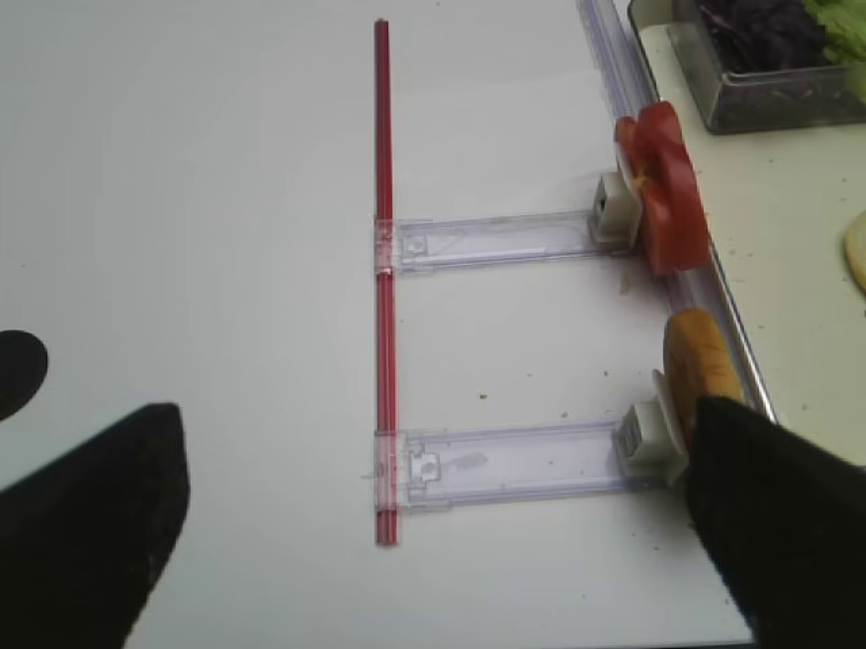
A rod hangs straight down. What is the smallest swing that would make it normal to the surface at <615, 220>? 89°.
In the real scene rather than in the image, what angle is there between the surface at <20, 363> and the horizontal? 0°.
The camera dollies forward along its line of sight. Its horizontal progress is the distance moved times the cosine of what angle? 60°.
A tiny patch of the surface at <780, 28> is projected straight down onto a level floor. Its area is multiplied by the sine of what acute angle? 86°.
